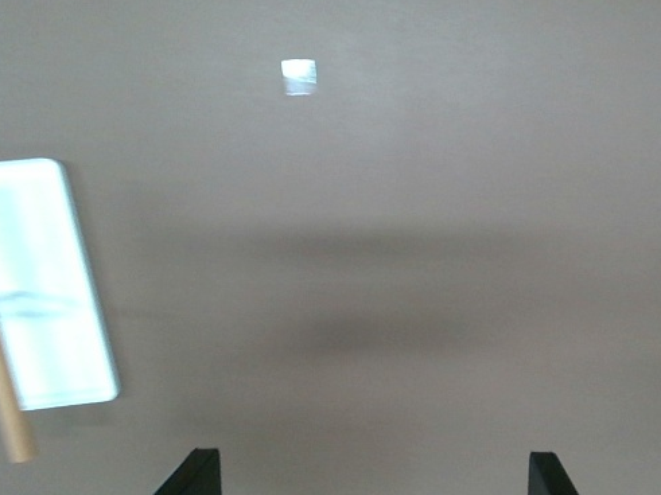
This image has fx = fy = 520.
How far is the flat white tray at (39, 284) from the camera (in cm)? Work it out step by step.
Real size ≈ 24.1 cm
Opposite edges: (7, 161), (68, 405)
Apparent size = √((68 − 7)² + (405 − 161)²) = 252 px
Distance from the camera = focal length × real size ÷ apparent size = 520 × 24.1 ÷ 252 = 49.7 cm
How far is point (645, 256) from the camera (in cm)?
53.8
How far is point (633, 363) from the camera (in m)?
0.567
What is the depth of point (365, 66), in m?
0.472
